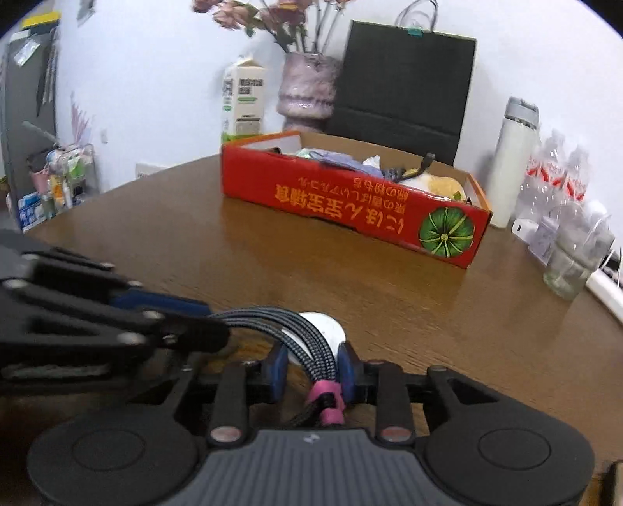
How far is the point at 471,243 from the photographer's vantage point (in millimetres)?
266

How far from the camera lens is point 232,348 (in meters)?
0.172

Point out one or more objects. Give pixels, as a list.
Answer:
- white round puck (325,325)
- pink band (322,387)

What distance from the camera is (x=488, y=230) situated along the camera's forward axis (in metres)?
0.405

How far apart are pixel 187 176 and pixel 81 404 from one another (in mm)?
408

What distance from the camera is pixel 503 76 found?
0.379 meters

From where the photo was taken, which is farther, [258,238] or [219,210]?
[219,210]

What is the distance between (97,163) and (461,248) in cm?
181.9

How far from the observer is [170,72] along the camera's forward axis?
73.8 centimetres

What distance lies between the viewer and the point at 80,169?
44.25 inches

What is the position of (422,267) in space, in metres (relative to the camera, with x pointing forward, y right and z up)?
(0.278, 0.110, 0.013)

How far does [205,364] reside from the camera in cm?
15.9

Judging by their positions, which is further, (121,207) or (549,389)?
(121,207)

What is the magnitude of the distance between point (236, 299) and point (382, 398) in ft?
0.514

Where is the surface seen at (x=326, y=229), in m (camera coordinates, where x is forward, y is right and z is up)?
(0.316, 0.014, 0.056)

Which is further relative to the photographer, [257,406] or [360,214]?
[360,214]

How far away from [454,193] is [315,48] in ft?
1.295

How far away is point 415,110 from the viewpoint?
0.430 m
